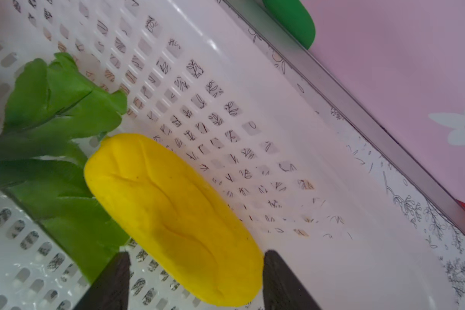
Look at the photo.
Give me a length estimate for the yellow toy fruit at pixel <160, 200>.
I make the yellow toy fruit at pixel <160, 200> about 11.6 centimetres.
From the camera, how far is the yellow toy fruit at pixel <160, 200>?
12.3 centimetres or so.
